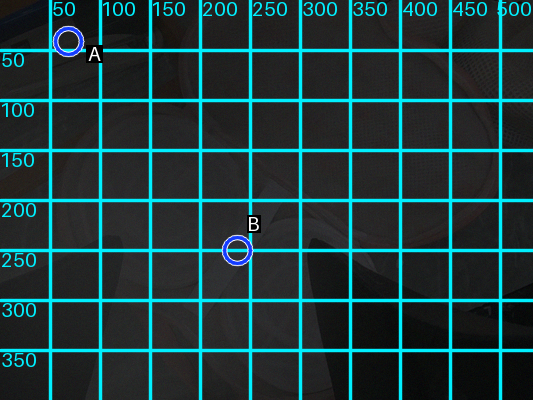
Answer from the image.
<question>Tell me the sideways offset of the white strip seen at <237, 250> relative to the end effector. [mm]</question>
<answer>Right 13 mm</answer>
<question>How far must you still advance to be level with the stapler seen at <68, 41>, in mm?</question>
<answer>196 mm</answer>
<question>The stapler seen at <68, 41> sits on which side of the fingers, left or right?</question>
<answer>Left</answer>
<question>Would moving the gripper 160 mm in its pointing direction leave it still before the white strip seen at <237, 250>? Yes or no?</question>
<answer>No</answer>
